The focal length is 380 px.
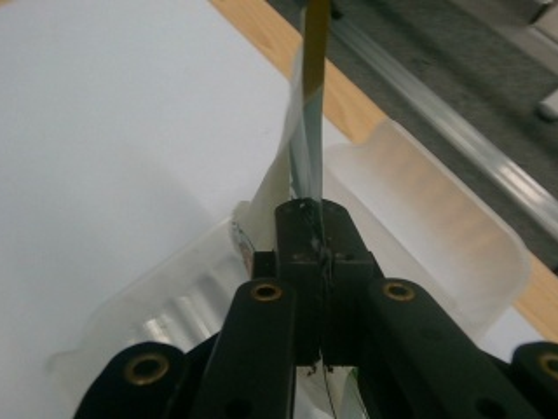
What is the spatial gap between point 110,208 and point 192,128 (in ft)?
0.327

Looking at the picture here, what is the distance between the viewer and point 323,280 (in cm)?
8.1

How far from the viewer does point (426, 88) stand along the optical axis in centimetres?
119.7

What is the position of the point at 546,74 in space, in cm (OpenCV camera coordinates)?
(87.4, -44.2, 123.8)

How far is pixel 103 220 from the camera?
0.303 metres

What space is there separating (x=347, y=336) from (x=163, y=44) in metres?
0.377

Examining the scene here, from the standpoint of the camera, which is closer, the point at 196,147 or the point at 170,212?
the point at 170,212

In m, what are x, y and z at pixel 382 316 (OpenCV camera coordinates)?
(0.018, 0.018, 0.065)

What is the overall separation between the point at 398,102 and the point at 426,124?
11.1cm

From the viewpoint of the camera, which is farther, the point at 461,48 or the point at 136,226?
the point at 461,48

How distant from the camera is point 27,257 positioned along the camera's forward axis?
11.32 inches

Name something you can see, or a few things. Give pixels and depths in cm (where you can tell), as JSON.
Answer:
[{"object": "tub", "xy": [436, 236], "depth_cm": 30.7}, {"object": "pouch", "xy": [306, 123]}]

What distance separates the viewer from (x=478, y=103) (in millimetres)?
1180

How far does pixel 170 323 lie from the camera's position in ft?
0.902

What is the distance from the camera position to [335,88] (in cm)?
39.1

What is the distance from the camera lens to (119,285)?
0.284 m

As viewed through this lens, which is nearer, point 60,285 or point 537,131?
point 60,285

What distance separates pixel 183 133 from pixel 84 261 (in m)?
0.135
